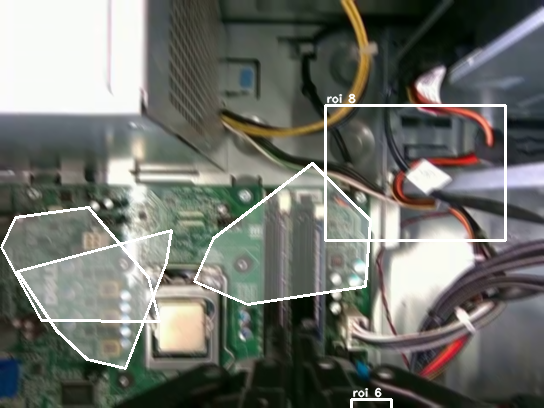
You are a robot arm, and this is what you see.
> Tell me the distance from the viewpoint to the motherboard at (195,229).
Approximately 21.2cm.
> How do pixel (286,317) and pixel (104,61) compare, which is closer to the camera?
Pixel (104,61).
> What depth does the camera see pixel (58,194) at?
Approximately 21.0cm.
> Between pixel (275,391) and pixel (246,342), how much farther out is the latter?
Approximately 13.0cm.
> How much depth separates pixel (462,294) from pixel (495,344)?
Approximately 7.1cm.
